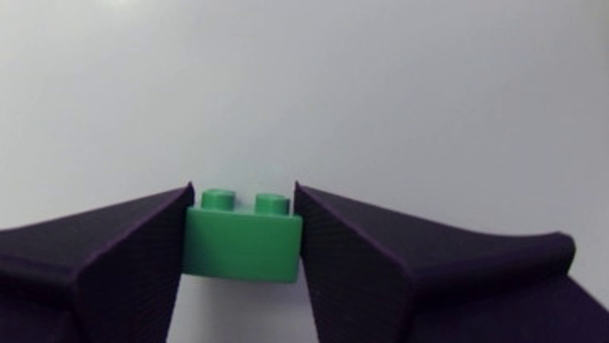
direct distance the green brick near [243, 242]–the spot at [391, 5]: 10.6 cm
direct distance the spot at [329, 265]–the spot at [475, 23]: 12.5 cm
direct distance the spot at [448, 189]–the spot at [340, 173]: 4.6 cm
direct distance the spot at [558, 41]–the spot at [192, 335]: 21.4 cm
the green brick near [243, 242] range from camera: 9.8 cm
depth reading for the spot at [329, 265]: 7.9 cm
